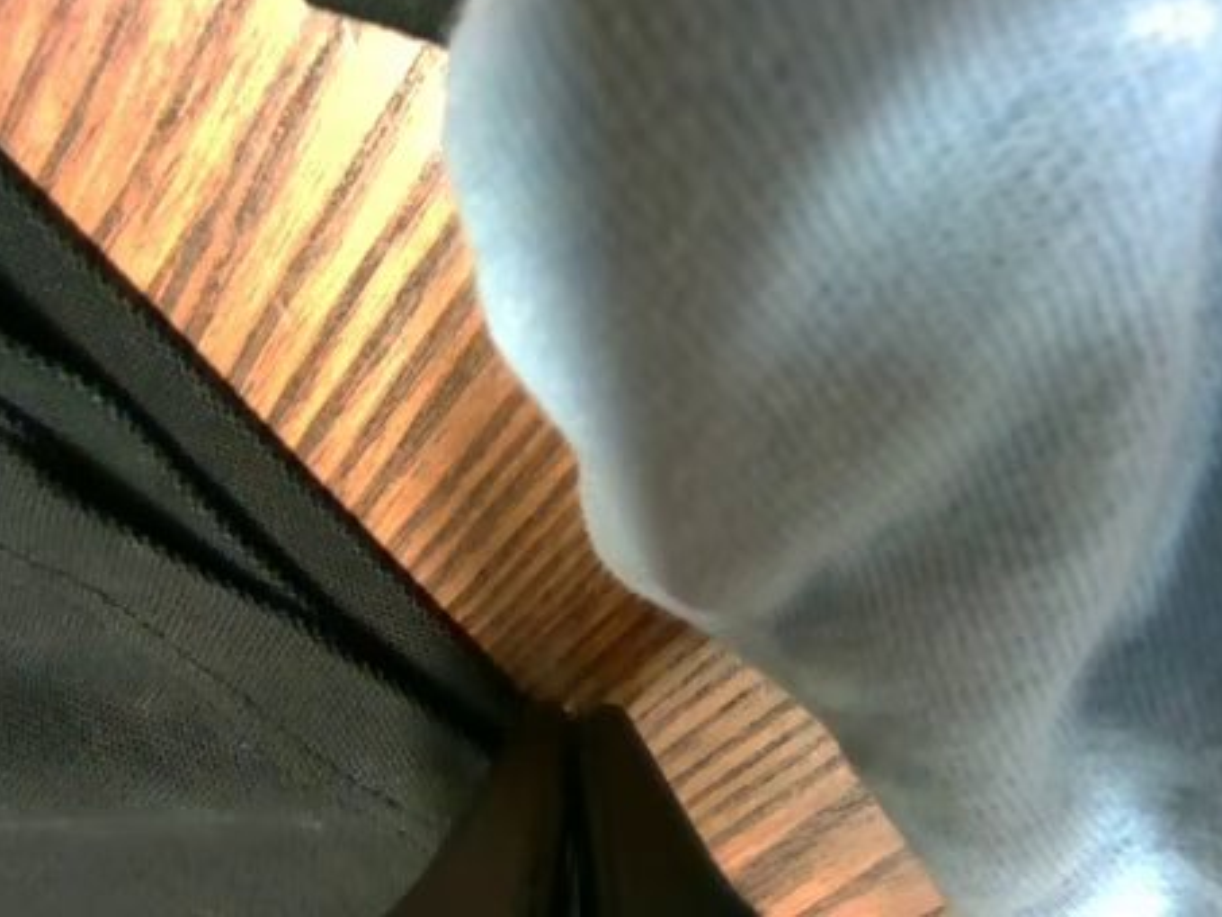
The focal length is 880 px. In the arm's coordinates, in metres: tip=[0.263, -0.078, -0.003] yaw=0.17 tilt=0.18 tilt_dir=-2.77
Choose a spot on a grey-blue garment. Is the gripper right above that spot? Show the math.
Grey-blue garment: at (953, 219)
Going straight down, the gripper lands at: (580, 708)
Offset right in the picture ≈ 0.028 m
Offset up in the picture ≈ 0.059 m
Picture right, in the arm's axes = (cos(yaw), sin(yaw)) = (cos(0.17), sin(0.17)) = (0.986, 0.169)
Picture up, in the arm's axes = (-sin(yaw), cos(yaw)) = (-0.169, 0.986)
Move = offset right · picture right + offset up · picture up = 0.028 · (0.986, 0.169) + 0.059 · (-0.169, 0.986) = (0.018, 0.063) m
Goal = tip + move = (0.263, -0.078) + (0.018, 0.063) = (0.281, -0.015) m
Length of the move = √(0.018² + 0.063²) = 0.066 m
Lined up (within 0.02 m)? 0.066 ≥ 0.02, so no
